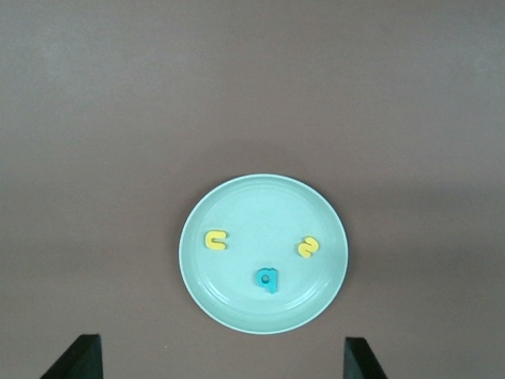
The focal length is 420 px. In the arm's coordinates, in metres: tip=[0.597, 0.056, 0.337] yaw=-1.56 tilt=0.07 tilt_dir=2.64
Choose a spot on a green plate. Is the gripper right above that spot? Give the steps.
Green plate: at (262, 205)
Where the gripper would land: (251, 197)
Offset right in the picture ≈ 0.014 m
Offset up in the picture ≈ -0.010 m
Picture right, in the arm's axes = (cos(yaw), sin(yaw)) = (cos(-1.56), sin(-1.56)) = (0.011, -1.000)
Picture up, in the arm's axes = (-sin(yaw), cos(yaw)) = (1.000, 0.011)
Move = offset right × picture right + offset up × picture up = 0.014 × (0.011, -1.000) + (-0.010) × (1.000, 0.011) = (-0.010, -0.014) m
Goal = tip + move = (0.597, 0.056) + (-0.010, -0.014) = (0.587, 0.042) m
Length of the move = √((-0.010)² + (-0.014)²) = 0.017 m
Lined up (within 0.02 m)? 0.017 < 0.02, so yes
